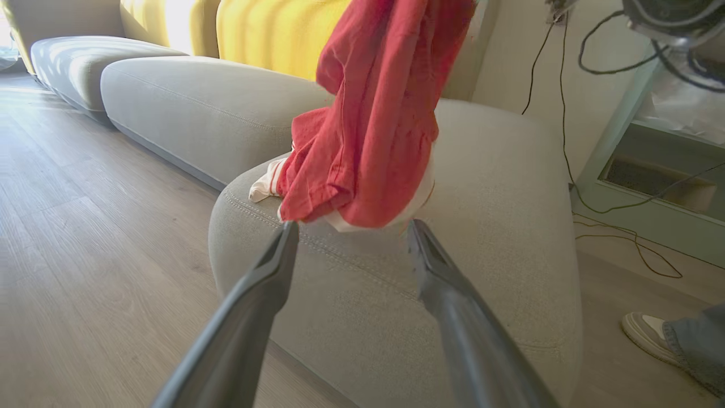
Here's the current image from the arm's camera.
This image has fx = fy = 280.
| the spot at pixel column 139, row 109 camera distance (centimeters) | 104.7 |
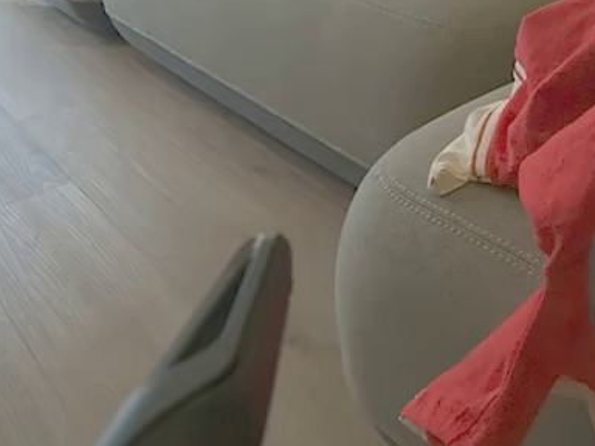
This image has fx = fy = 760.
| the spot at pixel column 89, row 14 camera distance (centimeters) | 188.7 |
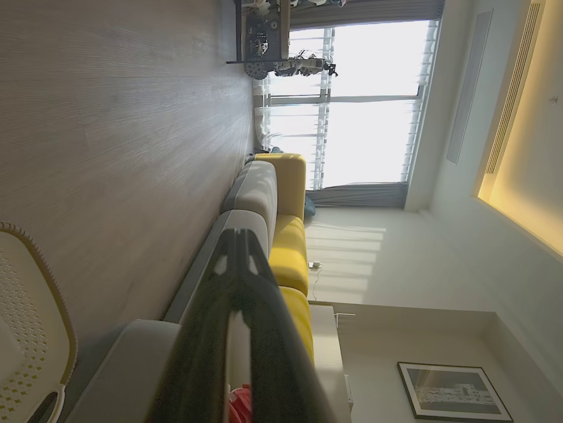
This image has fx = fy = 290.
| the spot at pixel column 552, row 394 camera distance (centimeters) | 217.8 |
